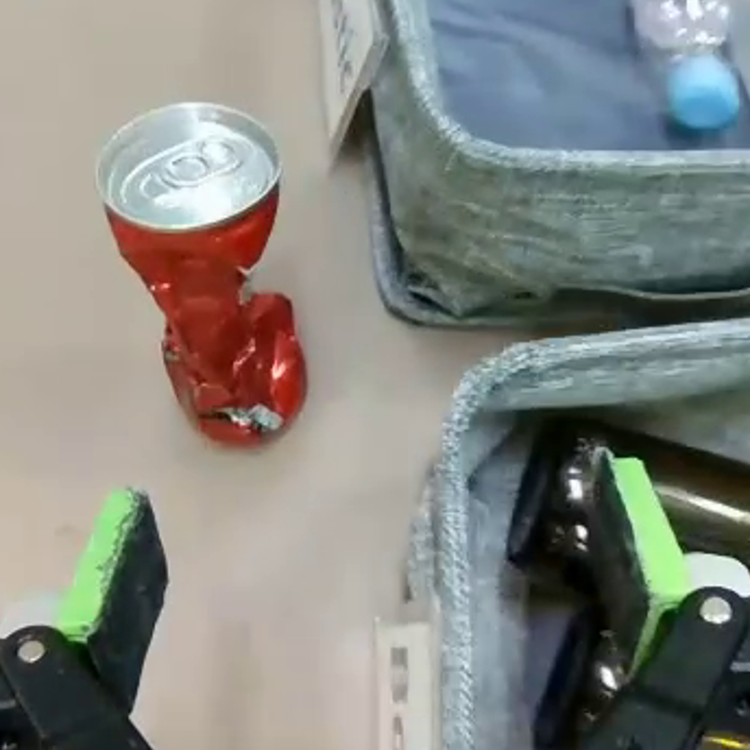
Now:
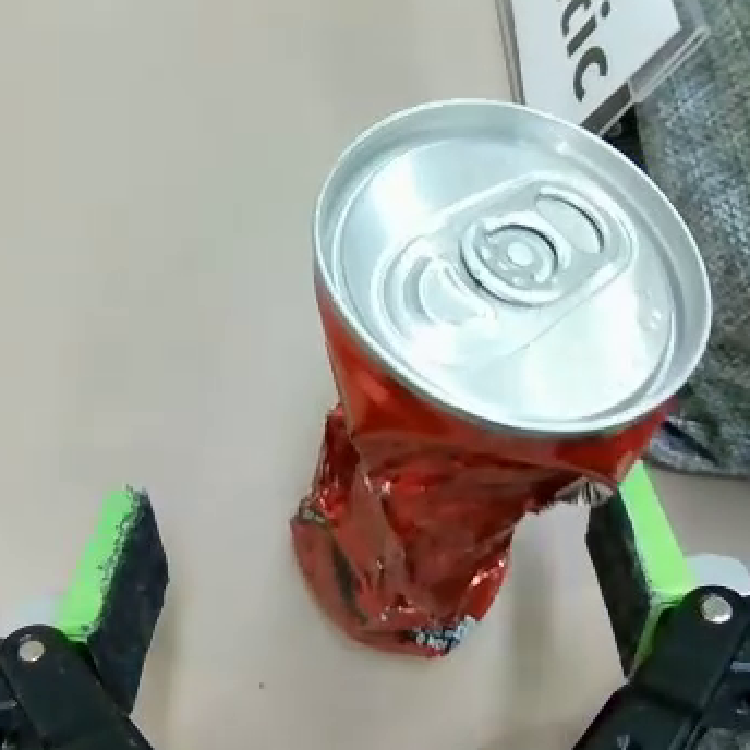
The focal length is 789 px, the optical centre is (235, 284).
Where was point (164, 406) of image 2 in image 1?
[97, 321]
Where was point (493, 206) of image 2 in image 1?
[172, 151]
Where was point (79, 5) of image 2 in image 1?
[34, 76]
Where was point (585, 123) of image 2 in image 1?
[345, 109]
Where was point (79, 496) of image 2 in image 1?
[47, 380]
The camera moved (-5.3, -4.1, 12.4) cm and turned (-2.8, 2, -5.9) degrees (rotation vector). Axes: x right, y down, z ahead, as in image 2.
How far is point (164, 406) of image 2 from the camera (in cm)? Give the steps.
In image 1: (97, 321)
Lens distortion: small
Without the rotation = (97, 321) rotated by (2.8, -2, 5.9) degrees = (67, 267)
Shift in y = 267 - 406 = -139 px
Pixels from centre = 267 - 284 = -17 px
Depth = (focal length × move down - pixels from centre × move ahead) / shift = (789 × (-4.1) - (-17) × 12.4) / (-139) = (-3234.9 - (-210.8)) / (-139) = -3024.1 / (-139) = 21.8 cm
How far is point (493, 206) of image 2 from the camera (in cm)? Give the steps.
In image 1: (172, 151)
Lens distortion: too large to triangulate
Depth ≈ 9.4 cm
